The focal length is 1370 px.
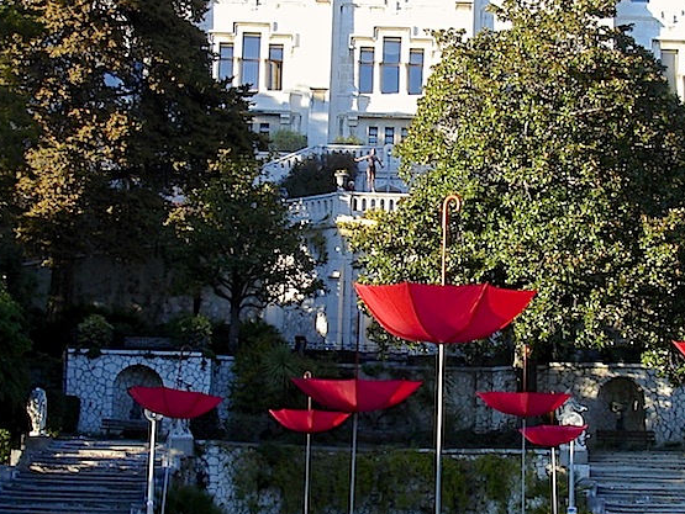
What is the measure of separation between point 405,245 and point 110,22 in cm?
1049

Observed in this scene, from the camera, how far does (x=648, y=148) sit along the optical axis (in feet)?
111

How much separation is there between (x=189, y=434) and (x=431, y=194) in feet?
25.9

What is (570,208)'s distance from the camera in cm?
3063

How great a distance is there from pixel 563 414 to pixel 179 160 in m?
12.3

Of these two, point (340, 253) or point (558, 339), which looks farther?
point (340, 253)

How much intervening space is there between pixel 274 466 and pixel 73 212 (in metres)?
9.04

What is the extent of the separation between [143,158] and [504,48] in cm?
954

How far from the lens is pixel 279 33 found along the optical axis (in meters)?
55.1

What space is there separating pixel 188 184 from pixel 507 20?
9389 mm

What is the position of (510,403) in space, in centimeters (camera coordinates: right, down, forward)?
(225, 197, 1824)

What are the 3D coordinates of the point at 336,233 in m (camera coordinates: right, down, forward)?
(-0.16, -0.67, 39.33)

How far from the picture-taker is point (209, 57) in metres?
38.2

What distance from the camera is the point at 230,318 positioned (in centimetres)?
3471

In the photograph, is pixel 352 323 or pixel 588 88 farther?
pixel 352 323

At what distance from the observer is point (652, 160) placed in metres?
33.7

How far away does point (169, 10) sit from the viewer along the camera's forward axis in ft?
121

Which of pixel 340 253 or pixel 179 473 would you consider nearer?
pixel 179 473

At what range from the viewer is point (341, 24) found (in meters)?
55.2

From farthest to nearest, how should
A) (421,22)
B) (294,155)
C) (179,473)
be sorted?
(421,22) > (294,155) > (179,473)

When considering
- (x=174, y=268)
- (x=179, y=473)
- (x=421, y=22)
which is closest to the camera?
(x=179, y=473)

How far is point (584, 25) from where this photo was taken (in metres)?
33.6

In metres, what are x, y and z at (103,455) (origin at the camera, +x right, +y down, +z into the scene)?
(-5.13, 4.28, 29.80)
